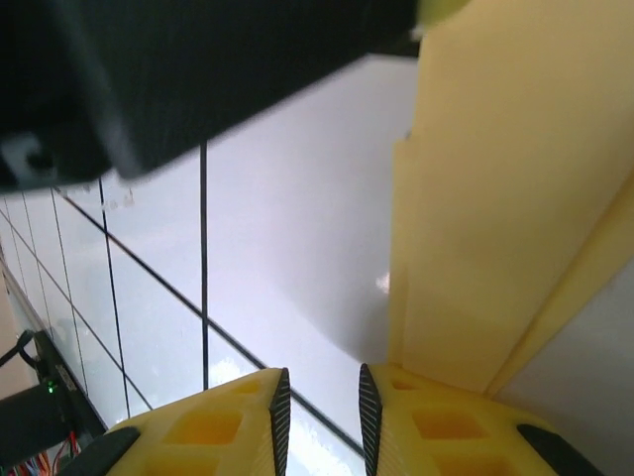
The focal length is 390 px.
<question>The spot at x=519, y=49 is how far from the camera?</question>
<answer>2.4 inches</answer>
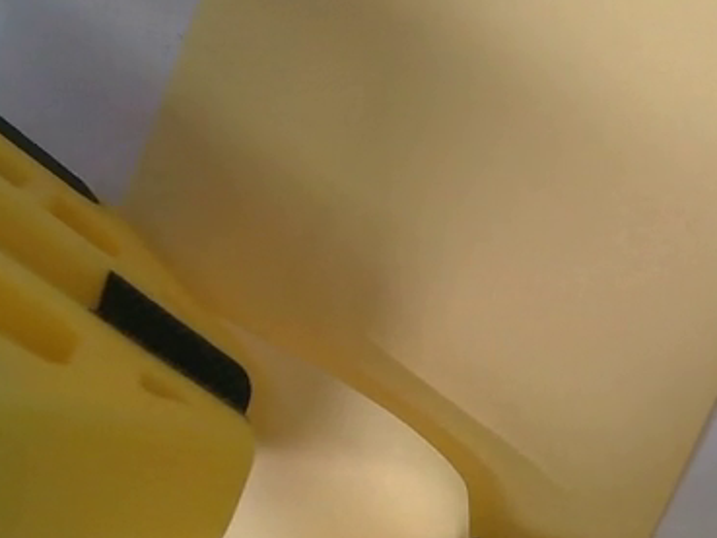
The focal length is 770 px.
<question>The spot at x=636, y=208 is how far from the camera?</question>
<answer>3.5 inches</answer>
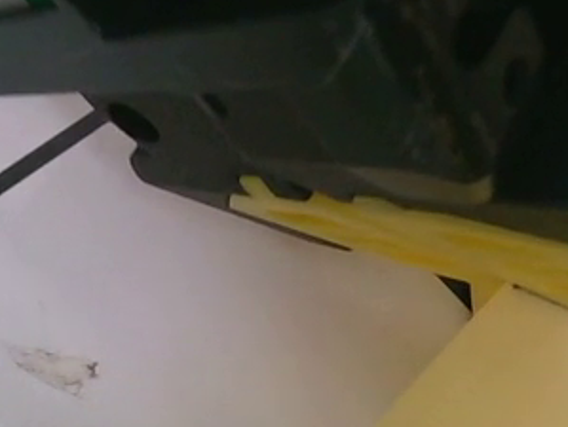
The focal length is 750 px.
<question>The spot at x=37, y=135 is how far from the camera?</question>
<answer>5.7 inches</answer>
